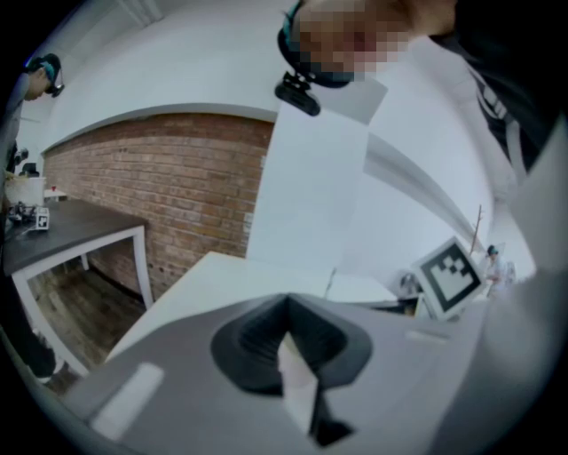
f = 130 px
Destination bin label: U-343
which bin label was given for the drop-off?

U-343

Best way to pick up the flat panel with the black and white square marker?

By its edges, keeping the marker uncovered

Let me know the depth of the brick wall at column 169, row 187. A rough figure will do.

603 mm.

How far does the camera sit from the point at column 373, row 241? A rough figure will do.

787 mm.

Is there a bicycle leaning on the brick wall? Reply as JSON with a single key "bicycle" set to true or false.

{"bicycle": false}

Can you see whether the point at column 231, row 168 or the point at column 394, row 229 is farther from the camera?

The point at column 394, row 229.

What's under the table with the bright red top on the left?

The table top on the left is dark grey, not red, and there's wood-look flooring under it.

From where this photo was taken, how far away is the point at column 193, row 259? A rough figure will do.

696 mm.

